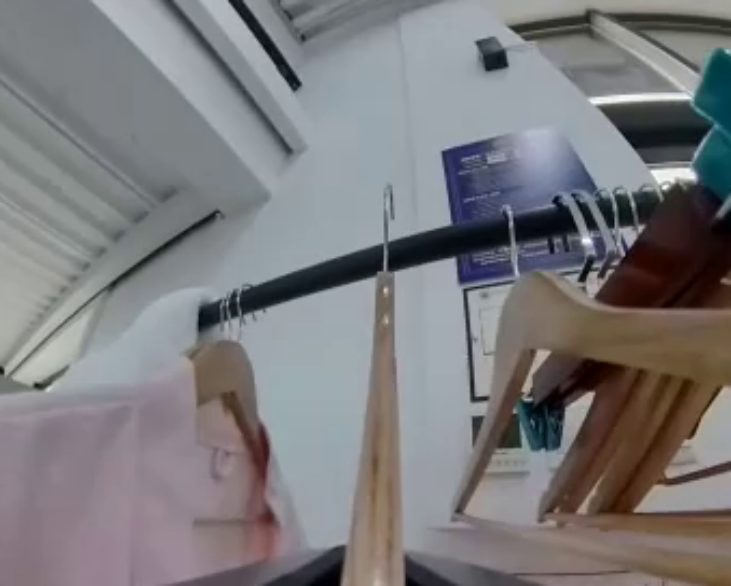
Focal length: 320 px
[request] What's the range from the camera to the rod near (313, 283)? [millimetres] No need to be exact.
[reply] ~283 millimetres
[request] Distance from camera: which is greater, the point at (227, 145) or the point at (231, 438)?
[reply] The point at (227, 145)
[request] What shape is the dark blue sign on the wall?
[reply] It looks like a flat rectangle.
[request] distance camera the point at (279, 294)
[millimetres] No need to be exact.
[reply] ~294 millimetres
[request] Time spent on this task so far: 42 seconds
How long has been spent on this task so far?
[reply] 42 seconds
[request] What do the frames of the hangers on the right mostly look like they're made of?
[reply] Mostly wood
[request] From the camera, how far is the point at (354, 199)? [millimetres] No need to be exact.
[reply] ~938 millimetres
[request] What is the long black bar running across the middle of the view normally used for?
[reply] It is normally used for hanging up clothes.
